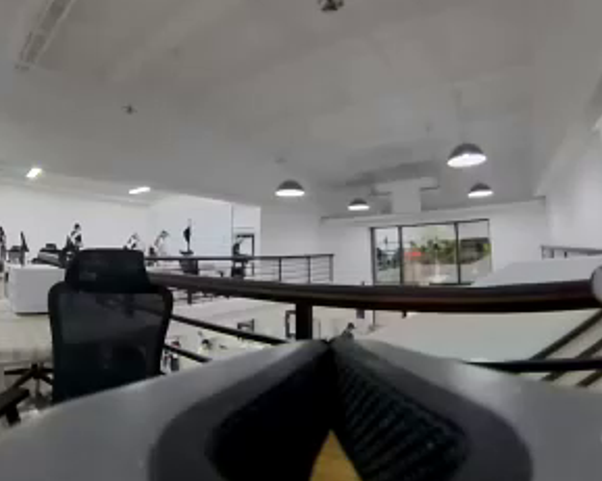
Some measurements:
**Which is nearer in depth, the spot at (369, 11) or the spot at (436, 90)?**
the spot at (369, 11)

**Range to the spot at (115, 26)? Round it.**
2.7 m

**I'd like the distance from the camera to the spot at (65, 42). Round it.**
2.8 m

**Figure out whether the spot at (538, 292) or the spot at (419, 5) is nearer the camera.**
the spot at (538, 292)

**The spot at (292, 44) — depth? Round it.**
3.2 m

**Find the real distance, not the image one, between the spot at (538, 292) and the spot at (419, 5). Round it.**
3.1 m

